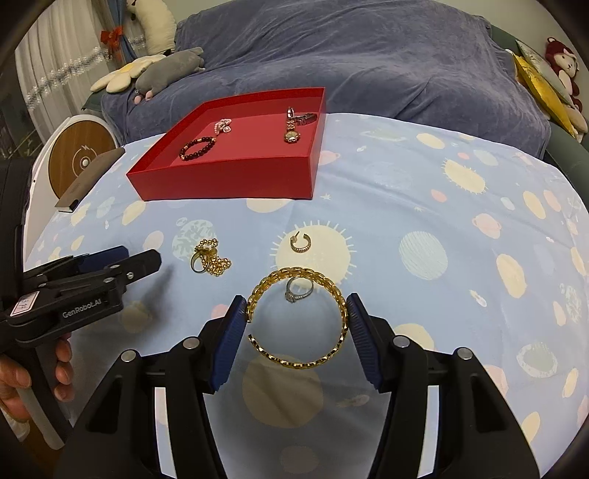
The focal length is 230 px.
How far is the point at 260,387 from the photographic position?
0.12 meters

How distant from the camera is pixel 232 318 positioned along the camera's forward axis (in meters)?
0.10

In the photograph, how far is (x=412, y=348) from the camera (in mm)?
69

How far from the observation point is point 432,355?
0.07 metres

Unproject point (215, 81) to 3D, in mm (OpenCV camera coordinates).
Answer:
(-326, -648, 724)

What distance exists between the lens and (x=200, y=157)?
12.32 inches

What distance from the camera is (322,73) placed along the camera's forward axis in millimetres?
627

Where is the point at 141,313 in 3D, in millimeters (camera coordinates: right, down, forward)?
(-138, 67, 162)

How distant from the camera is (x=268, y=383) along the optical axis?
12.4 cm

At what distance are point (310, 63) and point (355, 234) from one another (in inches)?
32.26

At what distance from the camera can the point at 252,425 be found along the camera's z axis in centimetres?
10.6

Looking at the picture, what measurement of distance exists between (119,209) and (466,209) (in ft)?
1.50

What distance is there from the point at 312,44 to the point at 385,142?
37.28 inches

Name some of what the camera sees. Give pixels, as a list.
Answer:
- gold bracelet (298, 320)
- silver ring (299, 287)

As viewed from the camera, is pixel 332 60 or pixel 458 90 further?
pixel 332 60

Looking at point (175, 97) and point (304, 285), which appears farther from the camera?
point (175, 97)

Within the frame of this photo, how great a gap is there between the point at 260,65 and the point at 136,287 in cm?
102.3

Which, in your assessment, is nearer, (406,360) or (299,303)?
(406,360)
